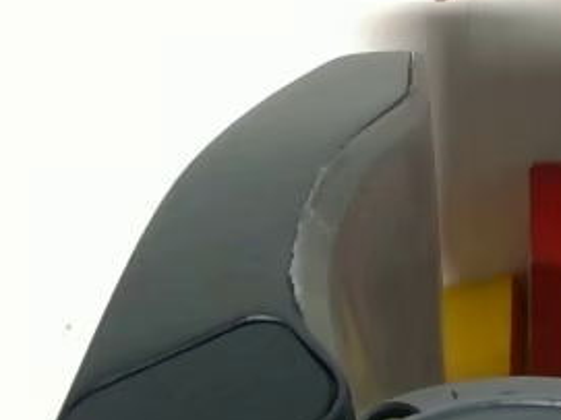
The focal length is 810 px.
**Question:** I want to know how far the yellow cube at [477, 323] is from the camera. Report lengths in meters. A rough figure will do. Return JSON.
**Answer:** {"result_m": 0.18}

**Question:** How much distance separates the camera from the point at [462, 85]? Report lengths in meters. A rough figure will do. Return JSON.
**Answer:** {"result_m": 0.17}

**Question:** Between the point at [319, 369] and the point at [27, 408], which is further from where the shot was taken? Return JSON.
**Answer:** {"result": "point at [27, 408]"}

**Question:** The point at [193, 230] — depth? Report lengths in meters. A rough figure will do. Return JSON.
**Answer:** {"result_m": 0.09}

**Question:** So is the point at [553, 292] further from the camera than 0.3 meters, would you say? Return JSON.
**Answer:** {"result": false}

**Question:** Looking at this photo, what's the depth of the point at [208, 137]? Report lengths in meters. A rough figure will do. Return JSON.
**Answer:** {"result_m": 0.19}

